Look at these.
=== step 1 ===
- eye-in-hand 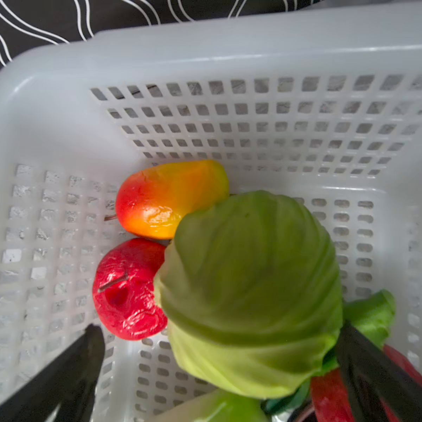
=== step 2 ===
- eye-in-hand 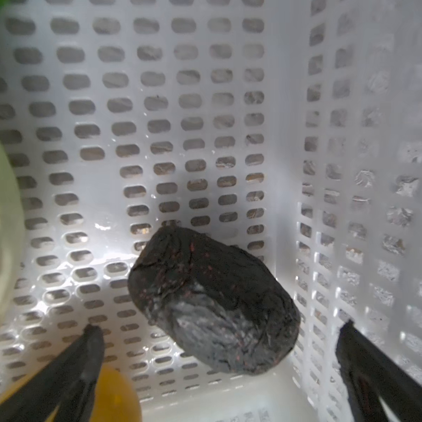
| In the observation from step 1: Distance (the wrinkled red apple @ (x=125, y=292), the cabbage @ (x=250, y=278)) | 0.086 m |
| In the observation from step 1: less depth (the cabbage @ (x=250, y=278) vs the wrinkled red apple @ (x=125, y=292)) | The cabbage |
